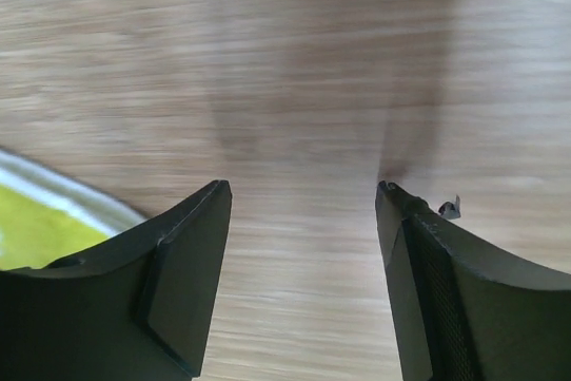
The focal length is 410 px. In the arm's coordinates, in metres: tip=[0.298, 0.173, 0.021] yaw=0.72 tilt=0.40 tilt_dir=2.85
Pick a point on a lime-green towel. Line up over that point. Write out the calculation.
Lime-green towel: pixel (35, 216)
Where the gripper would land: (307, 177)
Gap right in the picture ≈ -0.134 m
Gap up in the picture ≈ -0.042 m
Picture right, in the arm's axes = (cos(yaw), sin(yaw)) = (cos(0.72), sin(0.72)) = (0.752, 0.659)
Picture up, in the arm's axes = (-sin(yaw), cos(yaw)) = (-0.659, 0.752)
Move = gap right × picture right + gap up × picture up = -0.134 × (0.752, 0.659) + (-0.042) × (-0.659, 0.752) = (-0.073, -0.120) m
Goal = tip + move = (0.298, 0.173) + (-0.073, -0.120) = (0.225, 0.053) m
Distance to move = √((-0.073)² + (-0.120)²) = 0.140 m
Lined up before the move (within 0.02 m)? 0.140 ≥ 0.02, so no
